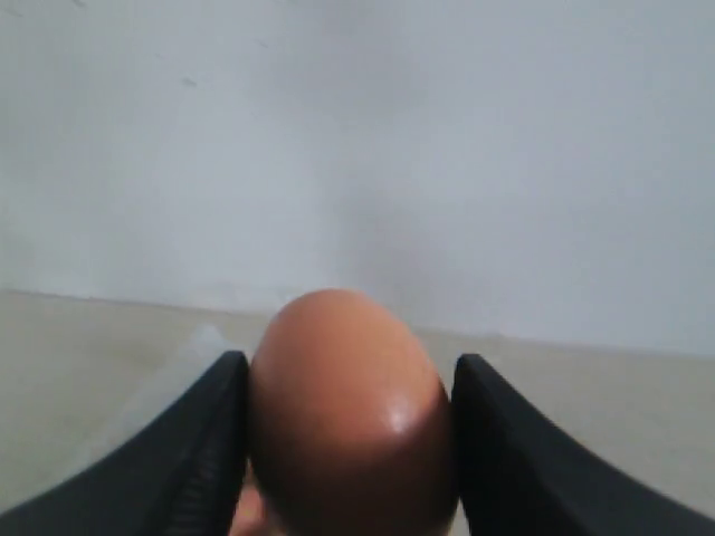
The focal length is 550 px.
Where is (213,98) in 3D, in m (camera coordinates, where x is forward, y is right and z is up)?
(0.519, -0.133, 0.137)

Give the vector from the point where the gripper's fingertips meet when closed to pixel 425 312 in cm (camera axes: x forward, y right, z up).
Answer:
(47.9, 7.6, -4.1)

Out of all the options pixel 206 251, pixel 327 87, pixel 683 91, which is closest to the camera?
pixel 683 91

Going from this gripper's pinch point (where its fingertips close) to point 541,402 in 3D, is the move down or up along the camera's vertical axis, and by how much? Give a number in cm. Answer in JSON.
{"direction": "down", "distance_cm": 10.9}

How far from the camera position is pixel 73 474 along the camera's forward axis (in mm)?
473

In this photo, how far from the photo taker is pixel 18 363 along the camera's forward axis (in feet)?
2.294

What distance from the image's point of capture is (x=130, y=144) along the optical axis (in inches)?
23.41

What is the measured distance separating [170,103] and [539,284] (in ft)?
1.298

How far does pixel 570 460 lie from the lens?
0.078 metres

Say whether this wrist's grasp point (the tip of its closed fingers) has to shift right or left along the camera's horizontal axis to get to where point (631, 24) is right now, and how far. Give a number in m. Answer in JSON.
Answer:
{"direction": "right", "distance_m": 0.184}

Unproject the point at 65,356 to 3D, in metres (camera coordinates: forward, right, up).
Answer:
(0.690, -0.360, -0.139)

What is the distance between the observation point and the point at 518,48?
0.401 meters

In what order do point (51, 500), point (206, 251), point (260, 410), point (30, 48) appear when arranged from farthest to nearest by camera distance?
point (206, 251) > point (30, 48) > point (260, 410) > point (51, 500)

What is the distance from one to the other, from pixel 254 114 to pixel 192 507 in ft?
1.533

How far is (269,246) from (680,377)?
41.9 centimetres

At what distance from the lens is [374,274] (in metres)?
0.589

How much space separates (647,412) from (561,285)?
0.126 m

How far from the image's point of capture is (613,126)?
41.0 centimetres

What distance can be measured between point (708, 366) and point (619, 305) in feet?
0.291

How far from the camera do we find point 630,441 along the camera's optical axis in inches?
17.61

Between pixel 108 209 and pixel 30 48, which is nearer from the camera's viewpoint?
pixel 30 48

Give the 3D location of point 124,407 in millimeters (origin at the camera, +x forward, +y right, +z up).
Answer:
(523, -218, -153)

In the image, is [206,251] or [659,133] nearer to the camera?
[659,133]

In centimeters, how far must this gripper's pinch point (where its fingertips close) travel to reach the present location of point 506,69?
35.3

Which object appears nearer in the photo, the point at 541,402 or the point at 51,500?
the point at 51,500

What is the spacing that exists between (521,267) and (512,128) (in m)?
0.142

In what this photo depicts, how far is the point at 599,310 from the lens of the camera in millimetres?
519
